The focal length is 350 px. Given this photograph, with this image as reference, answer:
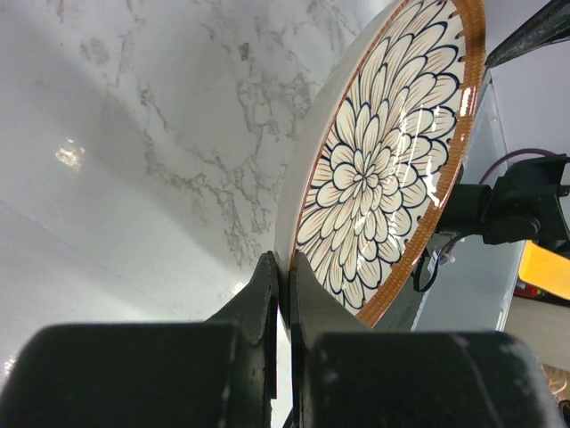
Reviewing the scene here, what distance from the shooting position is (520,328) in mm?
3412

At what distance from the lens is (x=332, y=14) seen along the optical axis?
293 mm

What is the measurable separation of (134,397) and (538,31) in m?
0.237

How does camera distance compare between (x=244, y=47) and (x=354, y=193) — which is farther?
(x=244, y=47)

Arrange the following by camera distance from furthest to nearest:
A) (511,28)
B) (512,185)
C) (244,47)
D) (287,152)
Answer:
(511,28), (512,185), (287,152), (244,47)

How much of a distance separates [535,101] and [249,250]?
0.616 metres

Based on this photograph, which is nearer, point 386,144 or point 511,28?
point 386,144

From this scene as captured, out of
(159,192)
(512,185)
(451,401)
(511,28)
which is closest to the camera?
(451,401)

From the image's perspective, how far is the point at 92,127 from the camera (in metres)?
0.172

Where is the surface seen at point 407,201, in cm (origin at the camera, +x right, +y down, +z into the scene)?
(8.1, -0.9, 24.1)

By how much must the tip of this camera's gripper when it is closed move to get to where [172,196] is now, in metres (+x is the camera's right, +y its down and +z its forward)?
(-0.068, -0.030, 0.057)

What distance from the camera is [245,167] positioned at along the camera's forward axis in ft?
0.797

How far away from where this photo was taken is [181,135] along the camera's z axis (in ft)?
0.678

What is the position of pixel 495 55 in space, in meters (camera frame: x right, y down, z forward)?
(0.113, -0.088, 0.190)

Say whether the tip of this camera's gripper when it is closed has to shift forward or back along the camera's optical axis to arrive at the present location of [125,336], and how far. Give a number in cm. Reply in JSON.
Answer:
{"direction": "back", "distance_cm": 11.6}

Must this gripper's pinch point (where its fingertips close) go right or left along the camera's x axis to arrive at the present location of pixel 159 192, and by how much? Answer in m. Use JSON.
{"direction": "left", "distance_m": 0.073}

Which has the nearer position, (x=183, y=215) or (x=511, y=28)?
(x=183, y=215)

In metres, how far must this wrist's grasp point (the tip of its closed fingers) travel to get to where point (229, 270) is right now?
0.101

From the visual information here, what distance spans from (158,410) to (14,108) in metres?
0.175

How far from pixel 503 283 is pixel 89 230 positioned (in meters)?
0.833

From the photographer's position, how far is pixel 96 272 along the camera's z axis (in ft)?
0.590

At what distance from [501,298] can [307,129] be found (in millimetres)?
826

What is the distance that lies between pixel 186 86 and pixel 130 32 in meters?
0.039

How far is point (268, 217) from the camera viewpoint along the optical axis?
0.262 meters

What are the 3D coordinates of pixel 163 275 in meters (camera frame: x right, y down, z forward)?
(-0.075, 0.035, 0.206)

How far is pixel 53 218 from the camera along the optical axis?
0.164m

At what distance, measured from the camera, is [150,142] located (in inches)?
7.63
